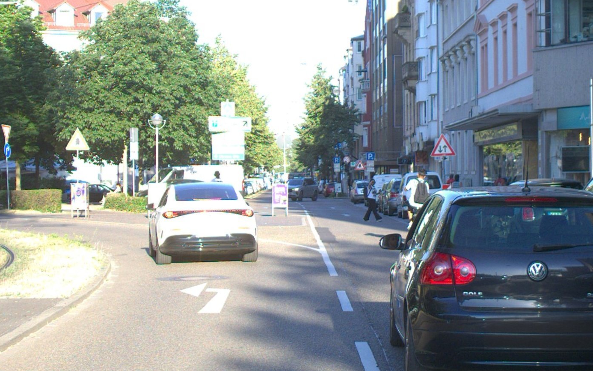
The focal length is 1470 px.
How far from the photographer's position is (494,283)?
379 inches

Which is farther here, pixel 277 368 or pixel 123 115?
pixel 123 115

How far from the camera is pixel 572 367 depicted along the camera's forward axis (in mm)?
9539

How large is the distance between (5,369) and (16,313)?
4139 mm

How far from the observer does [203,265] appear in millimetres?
25522

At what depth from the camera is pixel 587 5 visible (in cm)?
4969

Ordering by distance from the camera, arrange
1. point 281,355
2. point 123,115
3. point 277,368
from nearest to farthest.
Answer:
point 277,368
point 281,355
point 123,115

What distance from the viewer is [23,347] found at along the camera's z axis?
13.6m

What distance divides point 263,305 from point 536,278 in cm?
815

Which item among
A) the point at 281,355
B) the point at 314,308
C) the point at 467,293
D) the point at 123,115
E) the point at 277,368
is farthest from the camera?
the point at 123,115

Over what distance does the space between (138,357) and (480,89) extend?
61.8 meters

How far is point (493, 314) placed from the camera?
9.62 meters

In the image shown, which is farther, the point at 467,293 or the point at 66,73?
the point at 66,73

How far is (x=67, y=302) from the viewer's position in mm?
17507

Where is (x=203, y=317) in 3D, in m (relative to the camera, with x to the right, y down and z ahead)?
(-1.03, 1.44, 16.14)

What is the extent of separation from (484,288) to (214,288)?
10.8 metres

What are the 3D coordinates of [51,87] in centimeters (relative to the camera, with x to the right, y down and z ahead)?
(-1286, -511, 7680)

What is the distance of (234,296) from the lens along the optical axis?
1888cm

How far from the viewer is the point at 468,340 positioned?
9572 mm

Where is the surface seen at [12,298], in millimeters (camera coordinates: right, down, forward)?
(-3563, 1405, 18336)

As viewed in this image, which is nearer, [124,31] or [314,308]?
[314,308]

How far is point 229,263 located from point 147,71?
137ft

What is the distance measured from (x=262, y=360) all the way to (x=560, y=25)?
39315 millimetres
